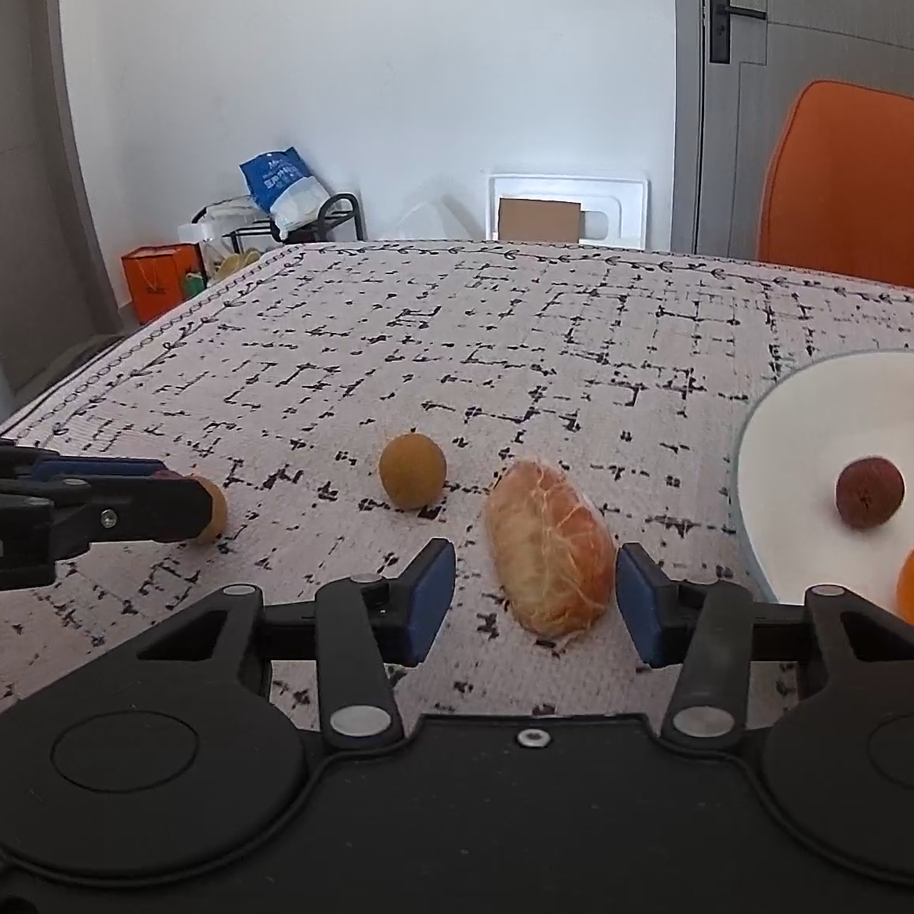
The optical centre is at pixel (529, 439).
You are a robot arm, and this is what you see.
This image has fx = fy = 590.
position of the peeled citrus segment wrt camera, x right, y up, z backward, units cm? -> [0.5, -4.4, -17.2]
